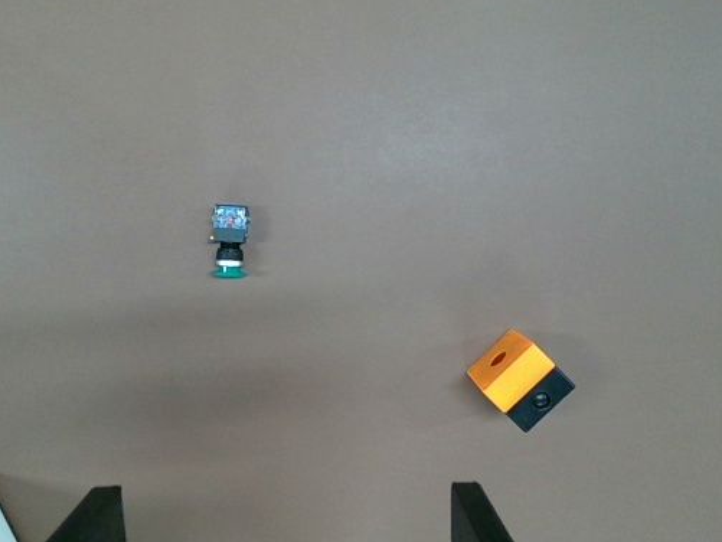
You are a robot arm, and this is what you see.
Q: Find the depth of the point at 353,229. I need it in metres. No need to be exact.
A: 0.62 metres.
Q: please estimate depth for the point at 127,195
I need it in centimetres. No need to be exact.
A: 61 centimetres.
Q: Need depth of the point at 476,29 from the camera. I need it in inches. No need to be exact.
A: 24 inches.
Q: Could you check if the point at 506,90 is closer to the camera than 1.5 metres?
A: Yes.
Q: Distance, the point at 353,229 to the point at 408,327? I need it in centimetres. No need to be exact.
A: 13 centimetres.
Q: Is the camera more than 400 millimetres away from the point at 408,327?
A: Yes.
